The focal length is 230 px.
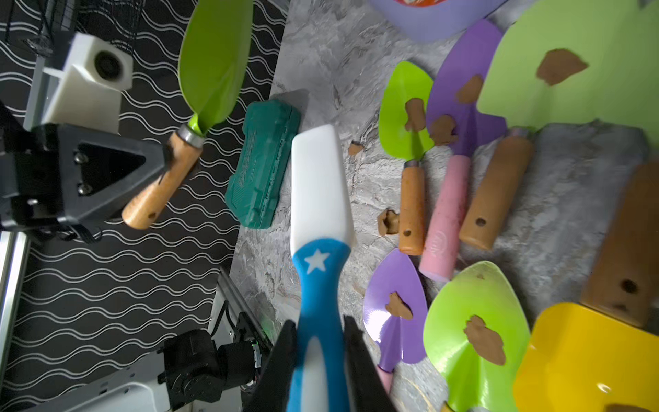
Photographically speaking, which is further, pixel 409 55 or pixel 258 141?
pixel 258 141

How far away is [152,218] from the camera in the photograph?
18.4 cm

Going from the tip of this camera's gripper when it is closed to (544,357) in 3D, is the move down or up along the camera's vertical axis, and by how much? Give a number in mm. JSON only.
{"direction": "down", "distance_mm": 39}

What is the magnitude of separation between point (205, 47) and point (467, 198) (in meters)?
0.232

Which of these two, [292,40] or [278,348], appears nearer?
[278,348]

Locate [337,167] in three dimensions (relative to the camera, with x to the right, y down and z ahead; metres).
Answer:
(0.011, -0.019, 0.137)

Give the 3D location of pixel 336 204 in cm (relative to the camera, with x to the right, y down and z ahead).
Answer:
(0.9, 0.1, 12.2)

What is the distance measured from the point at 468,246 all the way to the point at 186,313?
696 millimetres

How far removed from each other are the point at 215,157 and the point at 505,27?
0.600 metres

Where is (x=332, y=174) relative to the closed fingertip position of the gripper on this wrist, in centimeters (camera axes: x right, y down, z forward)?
(0.2, -6.6, 4.0)

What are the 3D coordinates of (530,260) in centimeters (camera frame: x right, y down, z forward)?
(15.3, 4.0, 16.7)

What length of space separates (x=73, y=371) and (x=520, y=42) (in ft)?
2.921

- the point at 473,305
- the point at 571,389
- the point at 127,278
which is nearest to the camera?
the point at 571,389

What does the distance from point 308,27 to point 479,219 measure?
1.651 ft

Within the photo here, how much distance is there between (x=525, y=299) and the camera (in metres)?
0.165

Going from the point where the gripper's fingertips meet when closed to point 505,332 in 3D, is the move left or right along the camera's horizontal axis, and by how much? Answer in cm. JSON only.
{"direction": "right", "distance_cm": 12.9}

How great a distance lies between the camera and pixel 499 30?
0.207m

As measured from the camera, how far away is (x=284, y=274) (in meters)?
0.413

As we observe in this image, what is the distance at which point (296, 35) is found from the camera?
536mm

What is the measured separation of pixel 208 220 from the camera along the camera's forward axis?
0.627m

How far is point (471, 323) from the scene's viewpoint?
0.184 meters

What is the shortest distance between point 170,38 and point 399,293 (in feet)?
2.168

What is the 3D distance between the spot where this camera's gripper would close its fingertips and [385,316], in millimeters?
176

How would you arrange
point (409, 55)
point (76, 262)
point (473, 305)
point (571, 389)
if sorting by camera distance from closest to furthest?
point (571, 389) → point (473, 305) → point (409, 55) → point (76, 262)

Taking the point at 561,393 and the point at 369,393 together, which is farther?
the point at 561,393

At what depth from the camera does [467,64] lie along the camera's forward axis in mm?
210

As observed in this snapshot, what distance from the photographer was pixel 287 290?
398 millimetres
